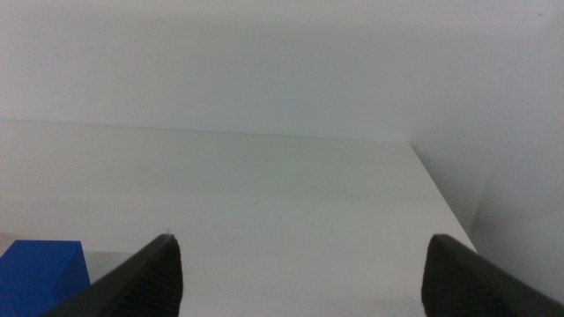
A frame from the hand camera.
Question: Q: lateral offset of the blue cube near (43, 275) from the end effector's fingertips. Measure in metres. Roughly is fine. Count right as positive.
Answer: -0.17

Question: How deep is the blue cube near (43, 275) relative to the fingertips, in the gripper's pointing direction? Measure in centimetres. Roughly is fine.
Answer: 13

